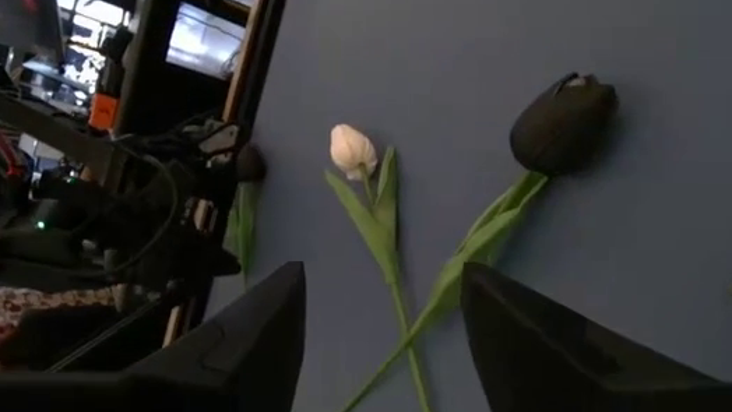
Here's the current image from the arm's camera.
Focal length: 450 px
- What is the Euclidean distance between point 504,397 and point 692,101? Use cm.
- 15.8 centimeters.
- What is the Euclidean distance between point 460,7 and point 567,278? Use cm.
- 19.3 centimeters.
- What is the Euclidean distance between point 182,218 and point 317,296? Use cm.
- 18.5 centimeters.
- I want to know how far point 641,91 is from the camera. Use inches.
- 7.8 inches.
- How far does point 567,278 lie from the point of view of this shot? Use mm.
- 207 millimeters.
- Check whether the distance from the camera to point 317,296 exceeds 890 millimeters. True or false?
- False.
